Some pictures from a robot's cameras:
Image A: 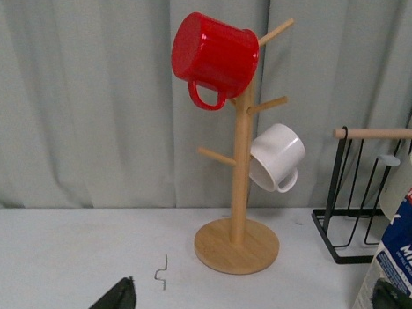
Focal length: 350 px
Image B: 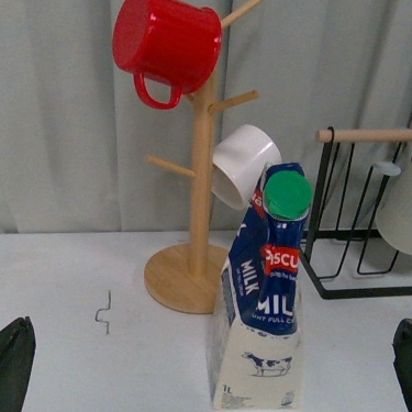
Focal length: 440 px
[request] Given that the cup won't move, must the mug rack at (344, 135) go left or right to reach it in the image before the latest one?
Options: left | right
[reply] left
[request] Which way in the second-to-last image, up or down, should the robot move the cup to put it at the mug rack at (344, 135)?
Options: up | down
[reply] down
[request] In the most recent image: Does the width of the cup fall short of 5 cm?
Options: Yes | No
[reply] No
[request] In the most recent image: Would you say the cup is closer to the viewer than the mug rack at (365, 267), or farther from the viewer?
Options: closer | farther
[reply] closer
